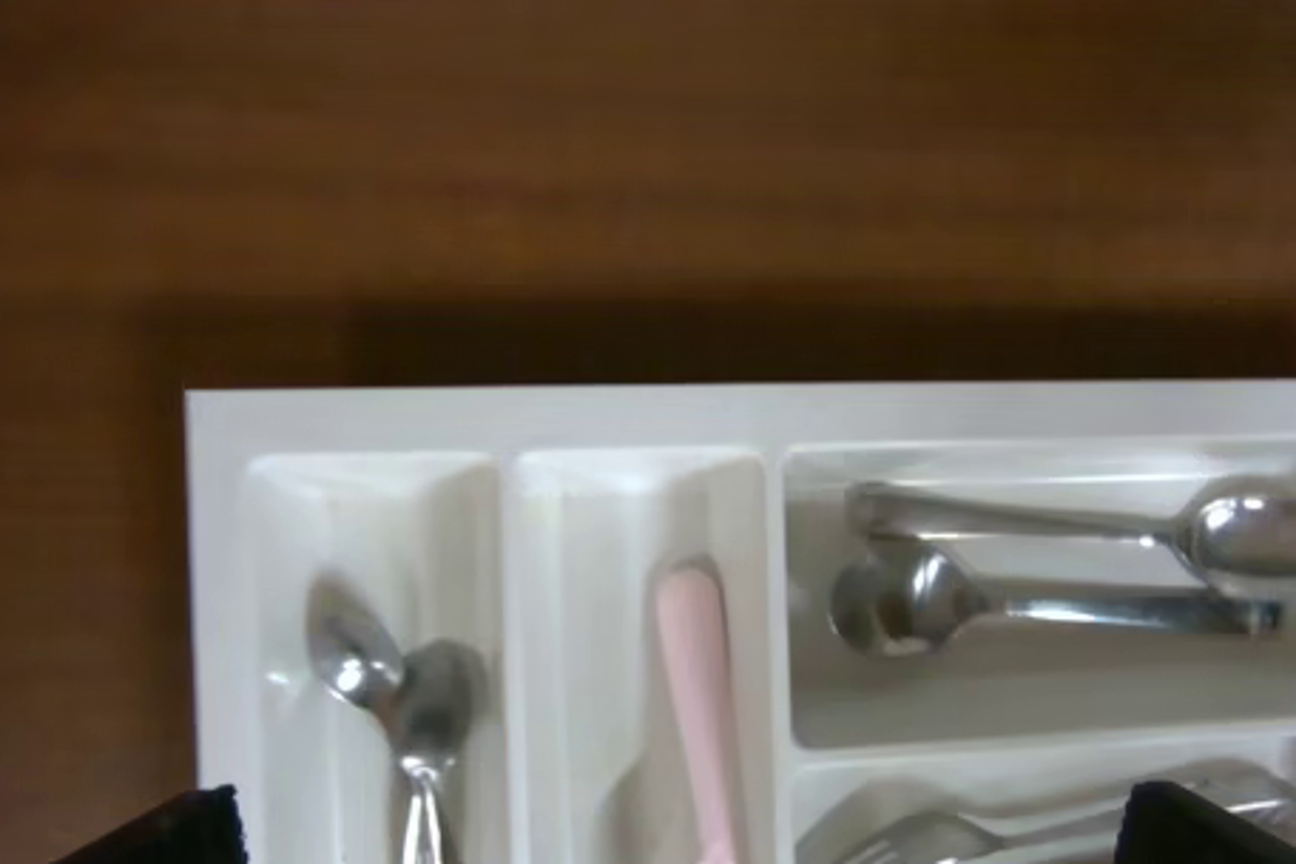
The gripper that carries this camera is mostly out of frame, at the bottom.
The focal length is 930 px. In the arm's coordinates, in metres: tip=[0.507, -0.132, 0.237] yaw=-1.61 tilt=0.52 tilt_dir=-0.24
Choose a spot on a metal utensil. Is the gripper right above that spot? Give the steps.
Metal utensil: at (908, 595)
Going straight down, the gripper lands at: (609, 636)
Error right in the image ~ 0.104 m
Error up in the image ~ 0.016 m
Image right, in the arm's axes = (cos(yaw), sin(yaw)) = (cos(-1.61), sin(-1.61)) = (-0.039, -0.999)
Image up, in the arm's axes = (-sin(yaw), cos(yaw)) = (0.999, -0.039)
Move = error right * image right + error up * image up = 0.104 * (-0.039, -0.999) + 0.016 * (0.999, -0.039) = (0.012, -0.105) m
Goal = tip + move = (0.507, -0.132) + (0.012, -0.105) = (0.519, -0.237) m
Distance to move = sqrt(0.012**2 + (-0.105)**2) = 0.106 m
Lined up (within 0.02 m)? 0.106 >= 0.02, so no
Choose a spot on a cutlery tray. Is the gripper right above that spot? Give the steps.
Cutlery tray: at (504, 507)
Going straight down, the gripper lands at: (609, 636)
Error right in the image ~ -0.035 m
Error up in the image ~ 0.044 m
Image right, in the arm's axes = (cos(yaw), sin(yaw)) = (cos(-1.61), sin(-1.61)) = (-0.039, -0.999)
Image up, in the arm's axes = (-sin(yaw), cos(yaw)) = (0.999, -0.039)
Move = error right * image right + error up * image up = -0.035 * (-0.039, -0.999) + 0.044 * (0.999, -0.039) = (0.045, 0.033) m
Goal = tip + move = (0.507, -0.132) + (0.045, 0.033) = (0.552, -0.099) m
Distance to move = sqrt(0.045**2 + 0.033**2) = 0.056 m
Lined up (within 0.02 m)? 0.056 >= 0.02, so no
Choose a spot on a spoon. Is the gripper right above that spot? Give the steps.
Spoon: at (1263, 541)
Going straight down, the gripper lands at: (609, 636)
Error right in the image ~ 0.243 m
Error up in the image ~ 0.037 m
Image right, in the arm's axes = (cos(yaw), sin(yaw)) = (cos(-1.61), sin(-1.61)) = (-0.039, -0.999)
Image up, in the arm's axes = (-sin(yaw), cos(yaw)) = (0.999, -0.039)
Move = error right * image right + error up * image up = 0.243 * (-0.039, -0.999) + 0.037 * (0.999, -0.039) = (0.027, -0.244) m
Goal = tip + move = (0.507, -0.132) + (0.027, -0.244) = (0.534, -0.376) m
Distance to move = sqrt(0.027**2 + (-0.244)**2) = 0.245 m
Lined up (within 0.02 m)? 0.245 >= 0.02, so no
